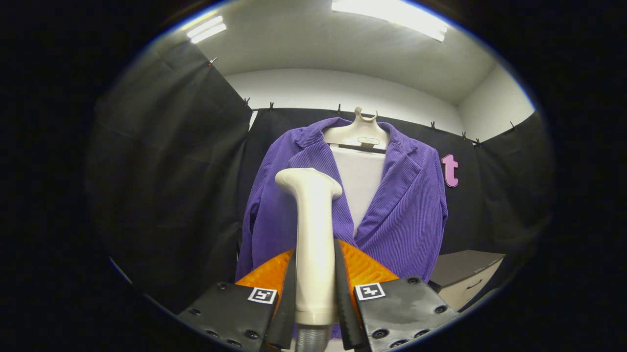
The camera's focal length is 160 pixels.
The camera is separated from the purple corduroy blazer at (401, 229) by 26.1 cm.
